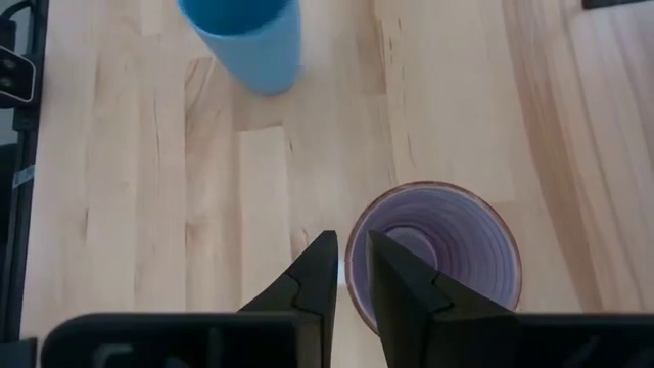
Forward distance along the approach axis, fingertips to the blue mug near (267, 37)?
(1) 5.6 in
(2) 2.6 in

1

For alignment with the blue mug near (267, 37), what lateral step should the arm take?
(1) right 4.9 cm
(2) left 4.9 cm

2

